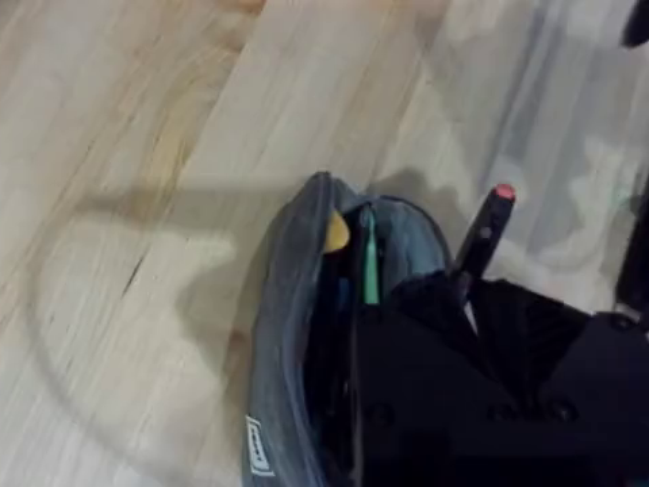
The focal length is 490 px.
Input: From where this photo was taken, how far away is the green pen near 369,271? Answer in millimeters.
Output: 352 mm.
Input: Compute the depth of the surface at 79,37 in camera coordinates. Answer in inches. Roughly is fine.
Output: 14 in.
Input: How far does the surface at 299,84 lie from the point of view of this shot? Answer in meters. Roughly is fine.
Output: 0.39 m.
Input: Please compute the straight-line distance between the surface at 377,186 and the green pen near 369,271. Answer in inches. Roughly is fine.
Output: 3 in.
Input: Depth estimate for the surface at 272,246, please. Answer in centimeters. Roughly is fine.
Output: 37 cm.
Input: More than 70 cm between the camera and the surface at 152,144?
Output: No.
